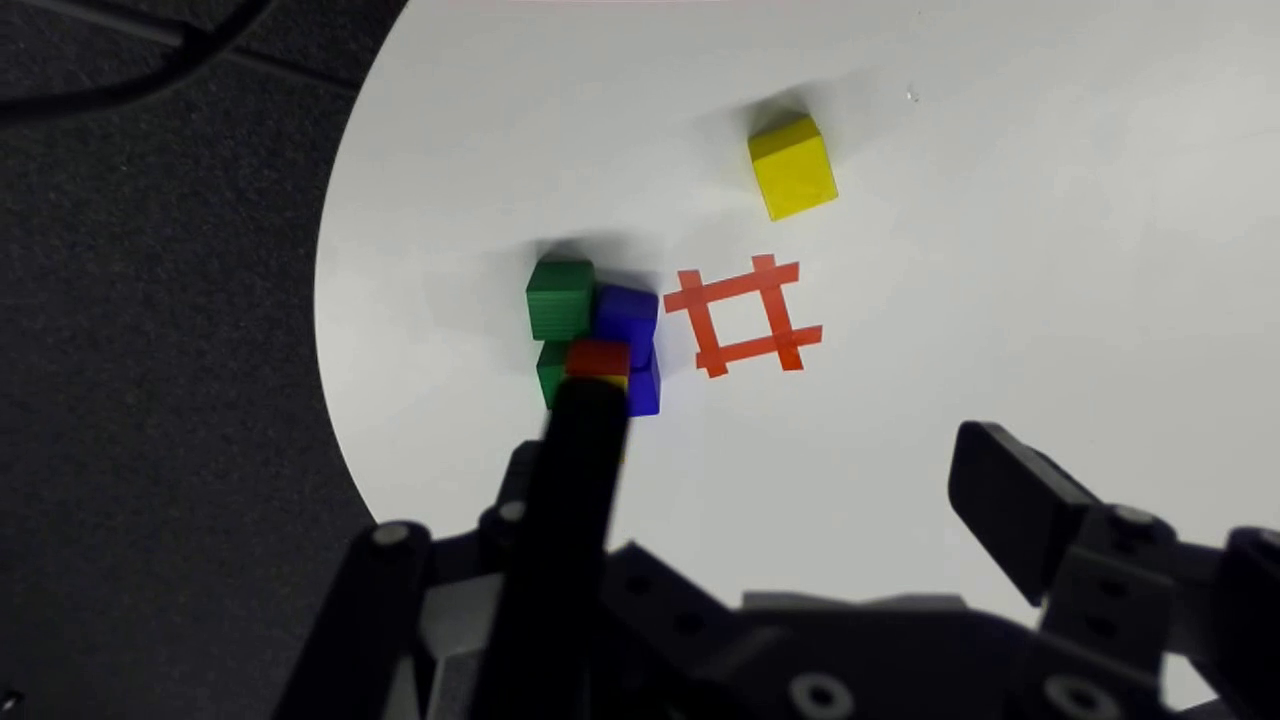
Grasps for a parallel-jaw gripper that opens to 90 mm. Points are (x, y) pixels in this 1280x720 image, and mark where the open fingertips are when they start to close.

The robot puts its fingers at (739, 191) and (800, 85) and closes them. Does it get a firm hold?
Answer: No

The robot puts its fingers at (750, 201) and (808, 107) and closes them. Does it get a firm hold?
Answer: Yes

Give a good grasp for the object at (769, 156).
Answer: [[744, 183], [837, 146]]

